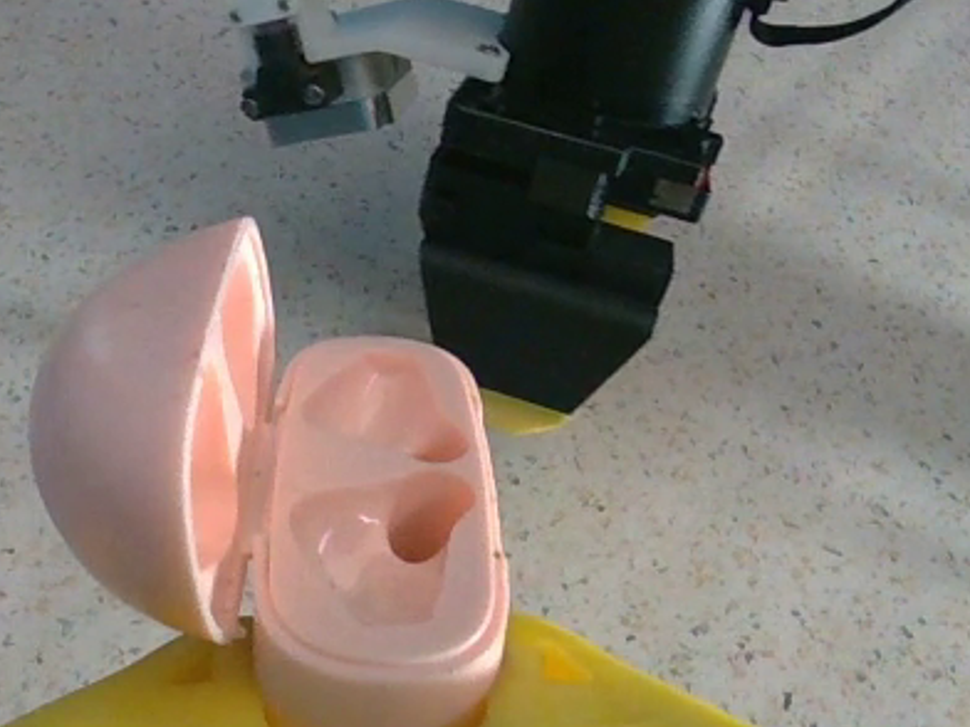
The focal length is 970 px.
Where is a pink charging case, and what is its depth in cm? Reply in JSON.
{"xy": [342, 488], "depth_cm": 8.4}
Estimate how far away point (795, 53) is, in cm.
46.9
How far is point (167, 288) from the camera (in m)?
0.081
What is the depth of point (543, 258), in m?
0.234
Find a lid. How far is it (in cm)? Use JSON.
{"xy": [154, 379], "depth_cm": 7.1}
